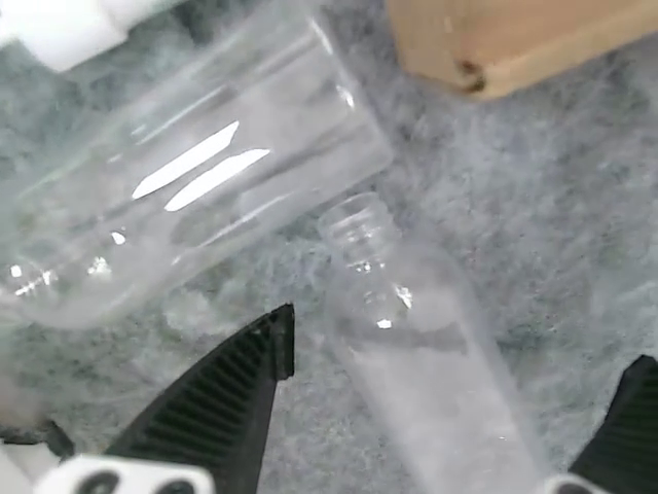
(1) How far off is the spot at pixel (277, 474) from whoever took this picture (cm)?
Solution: 18.5 centimetres
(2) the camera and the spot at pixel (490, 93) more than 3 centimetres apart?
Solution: yes
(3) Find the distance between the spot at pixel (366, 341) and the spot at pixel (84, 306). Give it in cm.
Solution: 9.5 centimetres
